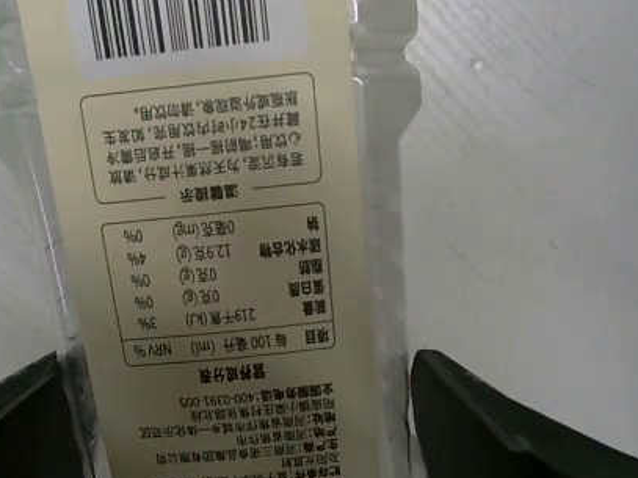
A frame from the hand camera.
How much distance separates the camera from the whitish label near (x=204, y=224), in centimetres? about 10.2 cm
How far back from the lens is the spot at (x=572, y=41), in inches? about 7.2 in
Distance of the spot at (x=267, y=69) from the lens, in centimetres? about 9.8 cm
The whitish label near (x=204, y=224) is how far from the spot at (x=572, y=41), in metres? about 0.133 m
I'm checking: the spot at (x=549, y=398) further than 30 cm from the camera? nope
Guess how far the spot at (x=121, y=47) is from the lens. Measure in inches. about 3.8 in
